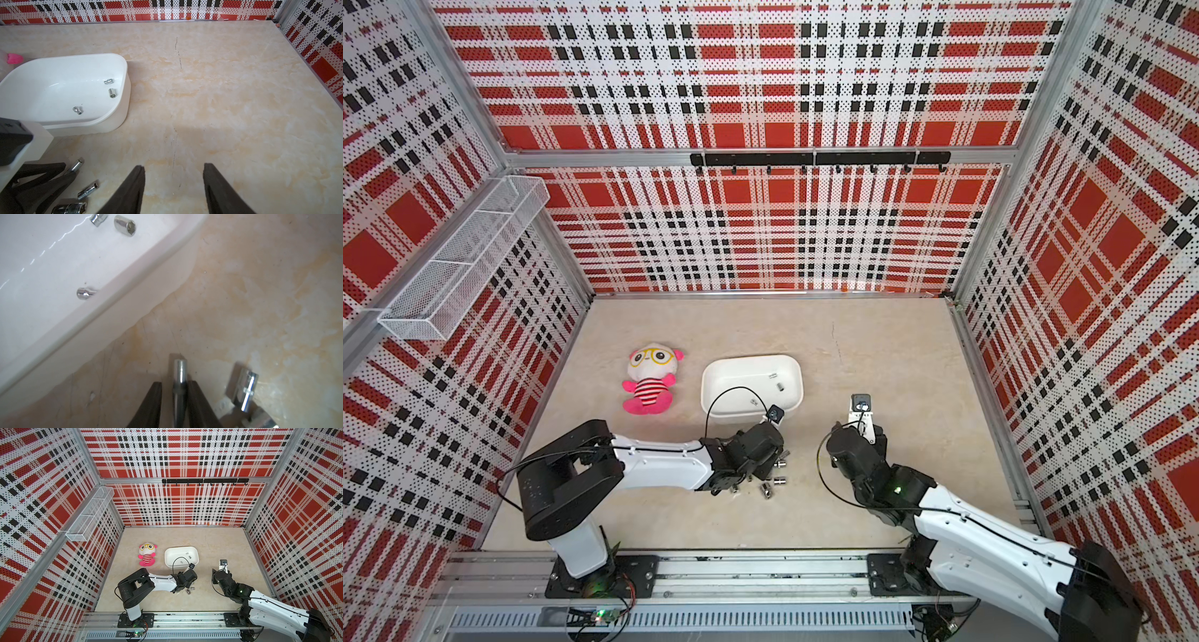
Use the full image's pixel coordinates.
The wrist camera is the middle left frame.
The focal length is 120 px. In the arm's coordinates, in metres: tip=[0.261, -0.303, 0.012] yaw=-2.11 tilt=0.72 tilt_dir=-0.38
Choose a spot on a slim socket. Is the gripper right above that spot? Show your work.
Slim socket: pixel (179, 371)
Where the gripper would land: (173, 387)
Gap right in the picture ≈ 0.005 m
Gap up in the picture ≈ 0.013 m
Picture right, in the arm's axes = (cos(yaw), sin(yaw)) = (cos(-2.11), sin(-2.11)) = (-0.513, -0.858)
Picture up, in the arm's axes = (-sin(yaw), cos(yaw)) = (0.858, -0.513)
Move = gap right × picture right + gap up × picture up = 0.005 × (-0.513, -0.858) + 0.013 × (0.858, -0.513) = (0.009, -0.011) m
New position = tip + move = (0.261, -0.303) + (0.009, -0.011) = (0.270, -0.314) m
Length of the move = √(0.009² + (-0.011)²) = 0.014 m
Lined up (within 0.02 m)? 0.014 < 0.02, so yes
